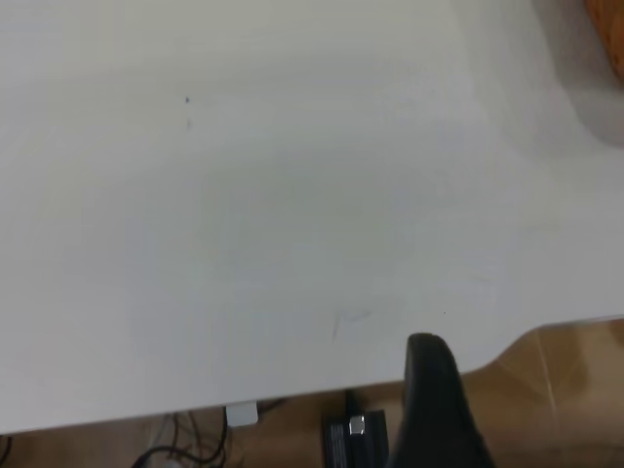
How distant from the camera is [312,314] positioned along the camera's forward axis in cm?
36.6

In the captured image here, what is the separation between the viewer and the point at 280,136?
0.409 meters

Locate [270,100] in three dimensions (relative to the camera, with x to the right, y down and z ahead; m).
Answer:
(-0.034, -0.098, 0.419)

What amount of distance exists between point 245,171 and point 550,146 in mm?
208

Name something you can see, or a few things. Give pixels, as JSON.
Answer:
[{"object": "basket", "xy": [608, 24]}, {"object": "box", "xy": [354, 437]}]

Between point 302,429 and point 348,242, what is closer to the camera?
point 348,242

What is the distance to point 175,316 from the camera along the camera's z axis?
364 mm

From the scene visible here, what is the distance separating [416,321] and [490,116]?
0.157m

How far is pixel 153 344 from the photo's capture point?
0.357m

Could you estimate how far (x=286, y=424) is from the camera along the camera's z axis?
107.6 centimetres

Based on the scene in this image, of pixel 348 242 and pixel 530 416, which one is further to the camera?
pixel 530 416

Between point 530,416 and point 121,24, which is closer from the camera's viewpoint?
point 121,24

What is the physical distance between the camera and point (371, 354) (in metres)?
0.358

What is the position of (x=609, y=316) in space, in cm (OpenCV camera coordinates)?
(17.9, 4.7, 37.0)

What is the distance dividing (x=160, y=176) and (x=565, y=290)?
26.9 centimetres

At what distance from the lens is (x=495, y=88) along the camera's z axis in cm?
42.5

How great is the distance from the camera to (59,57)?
428 mm

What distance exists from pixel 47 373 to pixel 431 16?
1.170ft
